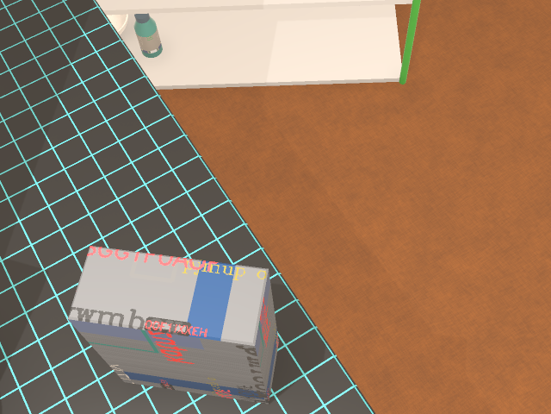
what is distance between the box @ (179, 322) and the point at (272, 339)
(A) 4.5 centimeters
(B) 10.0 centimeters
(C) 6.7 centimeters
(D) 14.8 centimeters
(C) 6.7 centimeters

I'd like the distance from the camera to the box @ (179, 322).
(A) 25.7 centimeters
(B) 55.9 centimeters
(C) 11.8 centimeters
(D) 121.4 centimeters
(A) 25.7 centimeters

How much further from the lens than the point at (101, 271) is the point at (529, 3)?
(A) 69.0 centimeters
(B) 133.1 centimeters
(B) 133.1 centimeters

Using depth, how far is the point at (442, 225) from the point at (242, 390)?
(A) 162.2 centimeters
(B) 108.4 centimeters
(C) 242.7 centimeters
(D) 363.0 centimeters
(B) 108.4 centimeters

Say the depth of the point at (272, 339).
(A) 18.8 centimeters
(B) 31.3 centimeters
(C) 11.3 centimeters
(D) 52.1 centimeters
(B) 31.3 centimeters

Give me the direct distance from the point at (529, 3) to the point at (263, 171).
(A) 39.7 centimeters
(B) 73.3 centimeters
(B) 73.3 centimeters

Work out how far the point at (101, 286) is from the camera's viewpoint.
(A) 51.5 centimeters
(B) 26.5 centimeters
(B) 26.5 centimeters

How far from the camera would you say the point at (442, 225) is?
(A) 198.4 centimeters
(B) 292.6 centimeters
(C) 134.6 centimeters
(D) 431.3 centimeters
(C) 134.6 centimeters

